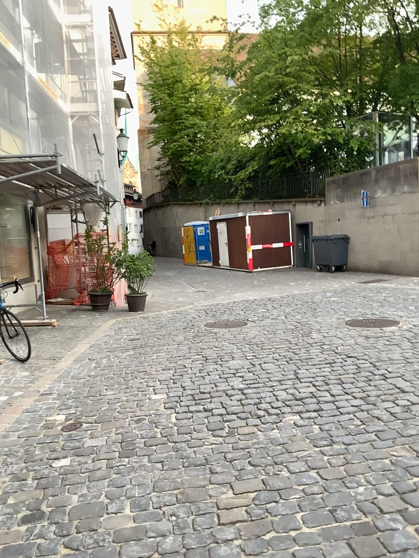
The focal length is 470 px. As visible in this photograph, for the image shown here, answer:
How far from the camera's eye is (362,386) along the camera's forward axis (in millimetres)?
4211

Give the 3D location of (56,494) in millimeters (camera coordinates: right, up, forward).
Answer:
(-904, -1281, 2742)

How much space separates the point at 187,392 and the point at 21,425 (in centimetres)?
144

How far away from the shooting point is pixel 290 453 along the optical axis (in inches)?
120

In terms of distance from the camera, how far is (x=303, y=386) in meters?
4.33

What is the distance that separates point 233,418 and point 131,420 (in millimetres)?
824

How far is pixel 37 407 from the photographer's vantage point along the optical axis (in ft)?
13.6

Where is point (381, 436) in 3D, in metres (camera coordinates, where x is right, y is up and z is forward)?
(1.18, -1.09, 3.20)

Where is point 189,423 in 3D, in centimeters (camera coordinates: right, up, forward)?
(-16, -114, 364)

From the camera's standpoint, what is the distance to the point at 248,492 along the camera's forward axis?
8.63ft

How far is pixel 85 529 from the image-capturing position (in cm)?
241

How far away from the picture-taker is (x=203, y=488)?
271 centimetres

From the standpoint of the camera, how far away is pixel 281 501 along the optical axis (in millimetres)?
2529

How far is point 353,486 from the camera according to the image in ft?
8.59
